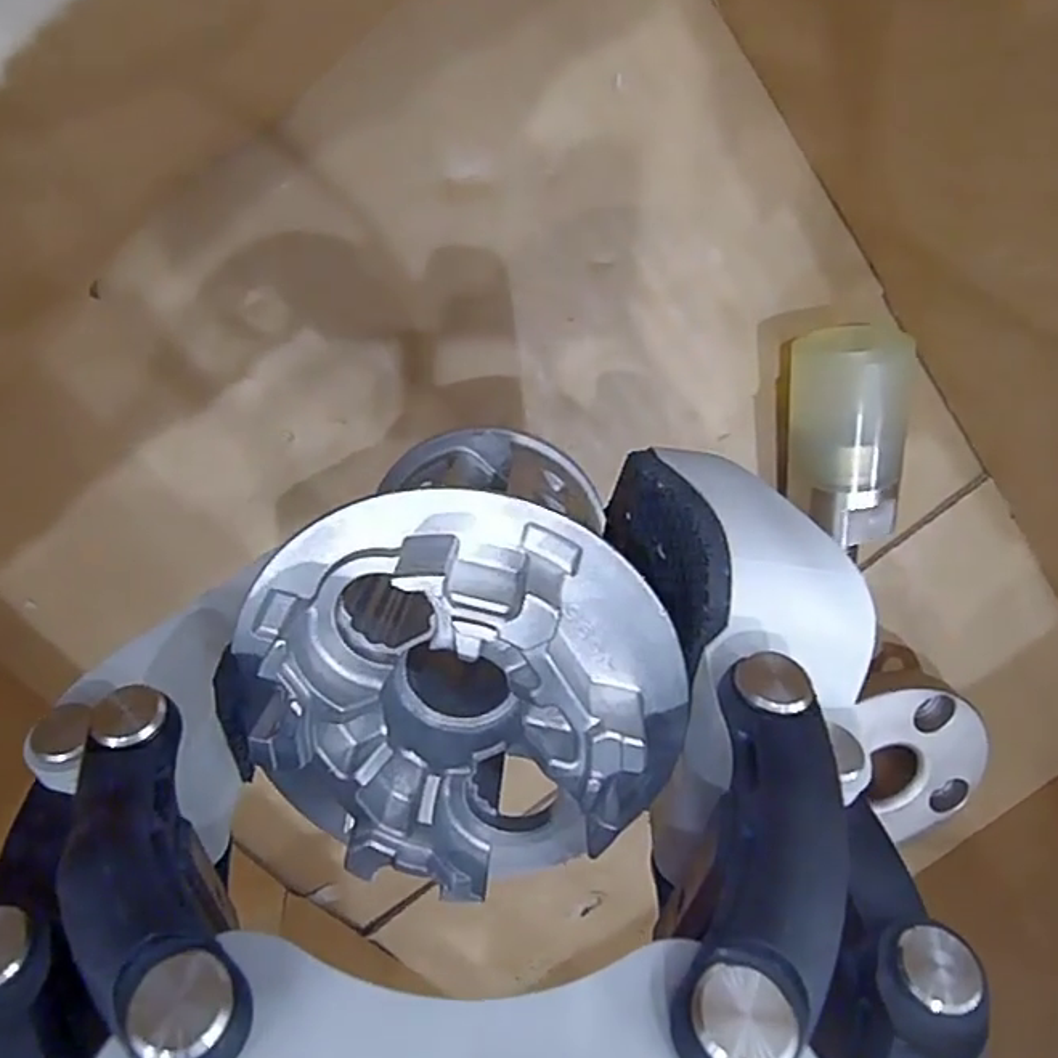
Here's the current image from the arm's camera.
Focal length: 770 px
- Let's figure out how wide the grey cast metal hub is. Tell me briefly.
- Approximately 5.2 cm.
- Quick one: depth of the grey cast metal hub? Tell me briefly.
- 9.7 cm.
